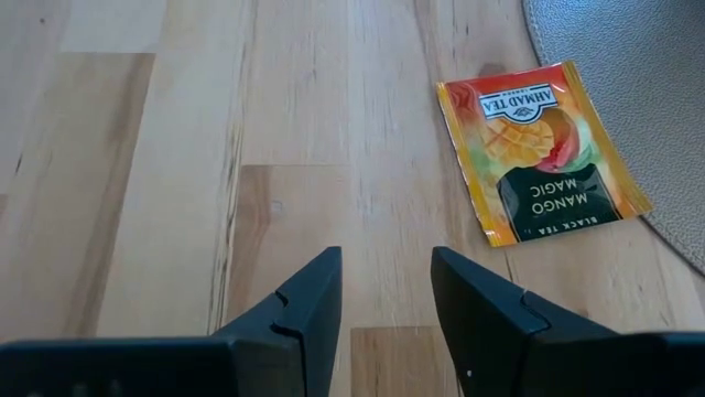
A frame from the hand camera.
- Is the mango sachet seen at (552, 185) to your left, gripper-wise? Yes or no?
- no
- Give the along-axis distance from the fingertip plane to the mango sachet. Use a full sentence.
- To be level with the mango sachet, the gripper must still advance 41 mm.
